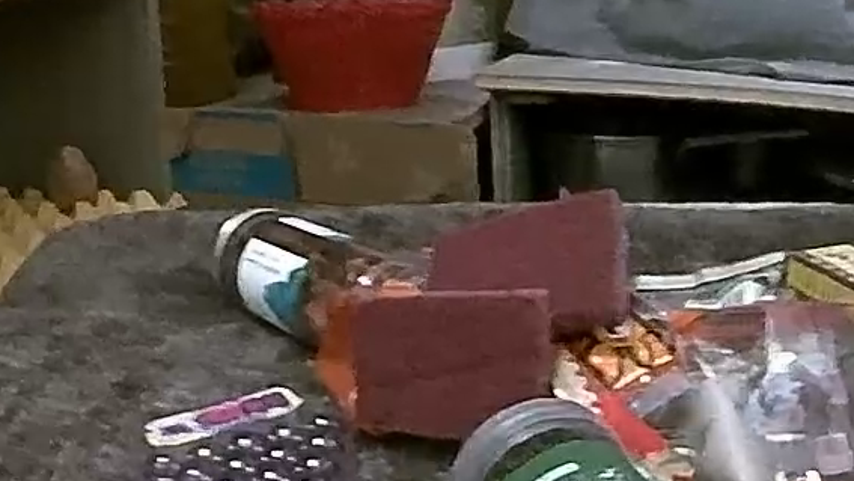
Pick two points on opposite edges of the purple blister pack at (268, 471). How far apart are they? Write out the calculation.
Actual size ≈ 8.1 cm
Opposite edges: (148, 471), (353, 471)
Size in the image = 353 - 148 = 205 px
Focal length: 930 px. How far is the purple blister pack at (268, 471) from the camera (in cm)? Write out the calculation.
Distance from the camera = focal length * actual size / size in the image = 930 * 8.1 / 205 = 36.7 cm
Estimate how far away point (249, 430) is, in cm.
37.9
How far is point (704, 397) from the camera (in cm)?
24.8
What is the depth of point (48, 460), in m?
0.367
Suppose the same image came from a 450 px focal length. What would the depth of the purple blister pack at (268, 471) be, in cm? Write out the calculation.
Distance from the camera = focal length * actual size / size in the image = 450 * 8.1 / 205 = 17.8 cm
